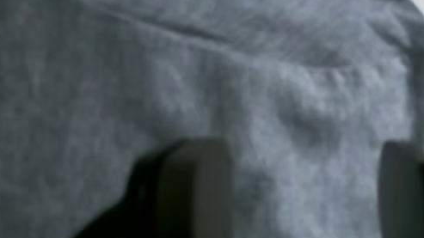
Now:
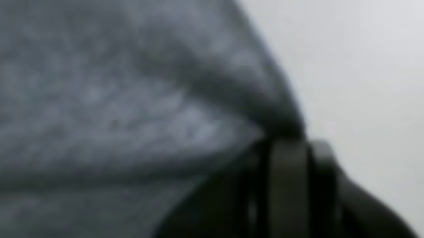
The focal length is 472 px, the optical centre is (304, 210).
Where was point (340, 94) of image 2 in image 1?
out of view
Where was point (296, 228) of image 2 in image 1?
moved
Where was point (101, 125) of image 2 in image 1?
out of view
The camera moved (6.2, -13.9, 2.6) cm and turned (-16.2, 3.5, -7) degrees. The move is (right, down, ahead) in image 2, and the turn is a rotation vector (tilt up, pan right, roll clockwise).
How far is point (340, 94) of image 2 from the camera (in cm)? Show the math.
In image 1: out of view, so can't triangulate
Estimated depth ≈ 15.7 cm
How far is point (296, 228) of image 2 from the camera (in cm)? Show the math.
In image 1: it moved, so can't triangulate
Estimated depth ≈ 9.8 cm
